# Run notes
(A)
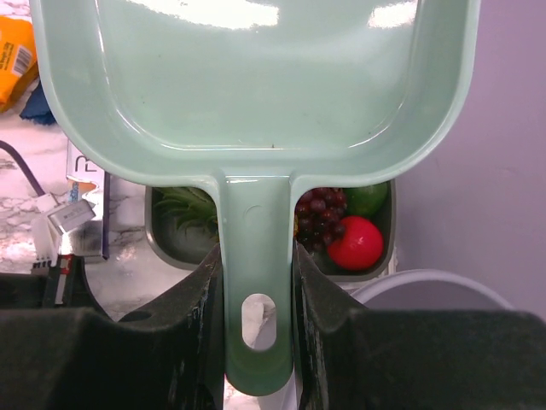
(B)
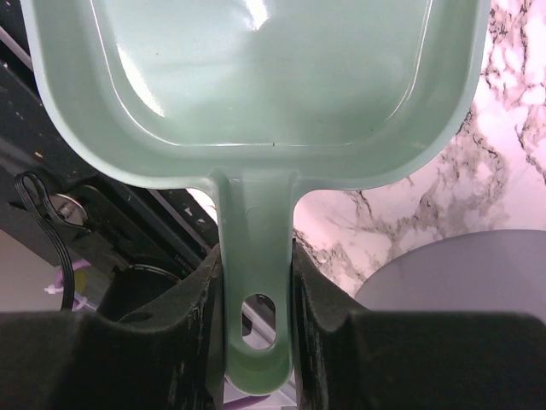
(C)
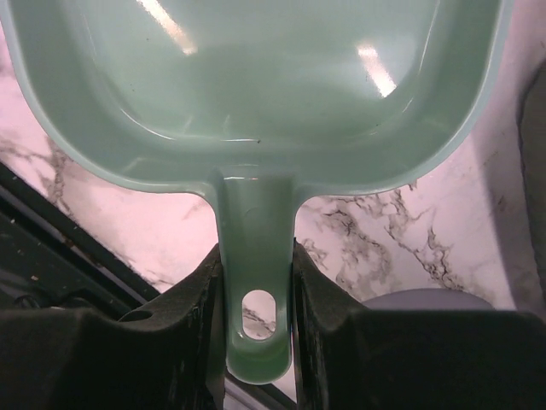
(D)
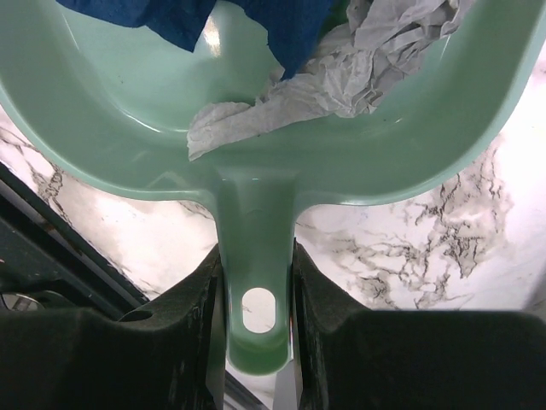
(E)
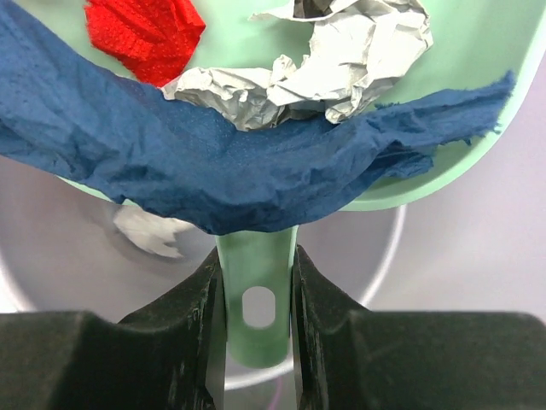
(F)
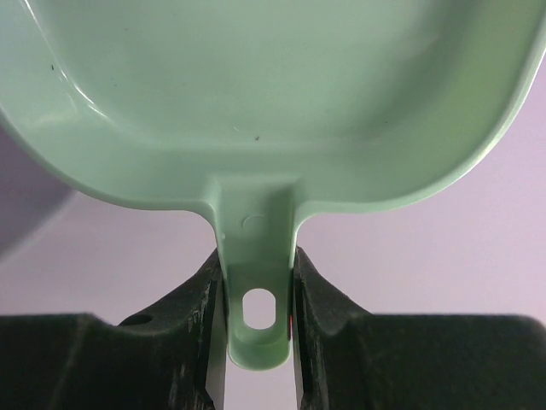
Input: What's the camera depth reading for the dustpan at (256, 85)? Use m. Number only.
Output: 0.108
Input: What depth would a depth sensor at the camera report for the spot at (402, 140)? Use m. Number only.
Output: 0.112
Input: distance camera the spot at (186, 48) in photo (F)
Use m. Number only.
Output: 0.103
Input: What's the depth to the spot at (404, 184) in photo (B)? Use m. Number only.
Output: 0.192
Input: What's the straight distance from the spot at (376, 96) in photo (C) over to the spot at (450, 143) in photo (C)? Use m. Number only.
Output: 0.037
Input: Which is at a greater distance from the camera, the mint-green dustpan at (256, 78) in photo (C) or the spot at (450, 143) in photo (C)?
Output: mint-green dustpan at (256, 78) in photo (C)
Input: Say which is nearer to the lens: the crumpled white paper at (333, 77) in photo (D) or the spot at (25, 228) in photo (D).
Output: crumpled white paper at (333, 77) in photo (D)
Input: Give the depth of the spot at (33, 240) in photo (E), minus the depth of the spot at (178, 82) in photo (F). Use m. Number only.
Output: 0.069
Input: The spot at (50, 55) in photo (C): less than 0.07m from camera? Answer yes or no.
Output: no
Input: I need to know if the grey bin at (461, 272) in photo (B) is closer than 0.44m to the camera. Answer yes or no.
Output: yes
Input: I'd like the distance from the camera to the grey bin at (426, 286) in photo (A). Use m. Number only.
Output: 0.272
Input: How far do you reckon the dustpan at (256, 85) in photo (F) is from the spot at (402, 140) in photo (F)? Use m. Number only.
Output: 0.052
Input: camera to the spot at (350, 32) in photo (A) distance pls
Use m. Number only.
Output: 0.130
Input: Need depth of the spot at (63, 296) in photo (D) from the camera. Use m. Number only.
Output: 0.231
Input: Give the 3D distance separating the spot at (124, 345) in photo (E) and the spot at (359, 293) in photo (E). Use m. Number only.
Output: 0.205
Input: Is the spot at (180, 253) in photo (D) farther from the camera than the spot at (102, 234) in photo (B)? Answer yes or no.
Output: no
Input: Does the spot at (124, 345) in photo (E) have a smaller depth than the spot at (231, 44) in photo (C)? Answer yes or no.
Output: yes
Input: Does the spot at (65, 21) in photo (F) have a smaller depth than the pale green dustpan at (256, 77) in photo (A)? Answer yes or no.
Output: yes
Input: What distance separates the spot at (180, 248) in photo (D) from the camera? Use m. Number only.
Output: 0.191
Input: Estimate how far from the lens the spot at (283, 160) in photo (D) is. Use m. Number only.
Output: 0.119
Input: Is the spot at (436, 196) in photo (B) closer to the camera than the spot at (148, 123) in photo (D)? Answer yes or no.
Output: no
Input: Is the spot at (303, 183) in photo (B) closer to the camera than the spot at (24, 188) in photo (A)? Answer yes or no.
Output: yes
